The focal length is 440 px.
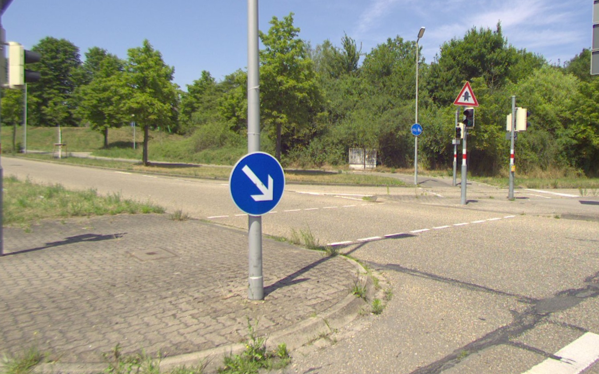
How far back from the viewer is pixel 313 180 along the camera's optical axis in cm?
2360

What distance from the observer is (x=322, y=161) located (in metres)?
32.8

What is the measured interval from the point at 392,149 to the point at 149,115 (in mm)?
16246

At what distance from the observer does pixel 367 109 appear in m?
35.2

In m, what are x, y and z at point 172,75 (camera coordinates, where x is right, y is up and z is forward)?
(-16.87, 14.46, 60.14)

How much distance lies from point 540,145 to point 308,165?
16613 millimetres

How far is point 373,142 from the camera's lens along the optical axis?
101ft

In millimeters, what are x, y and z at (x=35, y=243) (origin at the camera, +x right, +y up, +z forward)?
(-4268, -868, 7689)

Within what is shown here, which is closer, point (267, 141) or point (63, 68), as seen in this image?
point (267, 141)

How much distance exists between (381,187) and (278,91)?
8.36 meters

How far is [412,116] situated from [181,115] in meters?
34.7

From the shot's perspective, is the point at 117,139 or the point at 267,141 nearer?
the point at 267,141

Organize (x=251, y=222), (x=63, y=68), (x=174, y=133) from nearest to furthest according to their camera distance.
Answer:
(x=251, y=222), (x=174, y=133), (x=63, y=68)

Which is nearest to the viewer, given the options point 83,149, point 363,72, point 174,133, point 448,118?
point 448,118

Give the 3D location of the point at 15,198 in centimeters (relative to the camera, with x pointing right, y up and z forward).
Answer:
(-770, -27, 1284)

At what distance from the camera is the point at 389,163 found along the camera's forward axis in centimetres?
3068

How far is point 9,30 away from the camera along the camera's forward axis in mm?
6590

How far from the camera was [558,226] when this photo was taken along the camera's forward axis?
9.09 m

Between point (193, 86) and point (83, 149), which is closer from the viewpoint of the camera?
point (83, 149)

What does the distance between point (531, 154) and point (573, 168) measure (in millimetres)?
3691

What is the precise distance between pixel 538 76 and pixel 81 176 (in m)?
32.8

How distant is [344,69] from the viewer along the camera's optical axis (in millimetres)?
41030

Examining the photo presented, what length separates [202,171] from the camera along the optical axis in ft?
92.9
